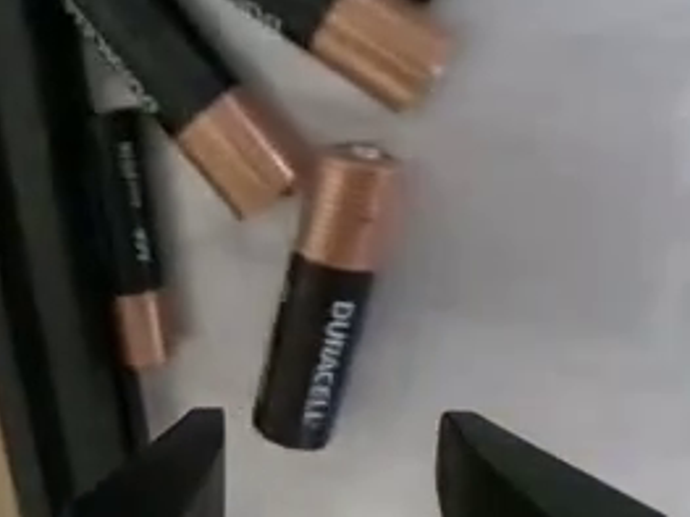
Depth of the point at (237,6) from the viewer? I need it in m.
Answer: 0.125 m
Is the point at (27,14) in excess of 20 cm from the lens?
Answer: nope
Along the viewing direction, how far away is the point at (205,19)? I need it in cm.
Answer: 13.4 cm
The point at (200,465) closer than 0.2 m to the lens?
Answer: yep
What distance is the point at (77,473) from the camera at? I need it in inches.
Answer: 5.4 in
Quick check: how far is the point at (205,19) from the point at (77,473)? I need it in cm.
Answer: 7.8 cm
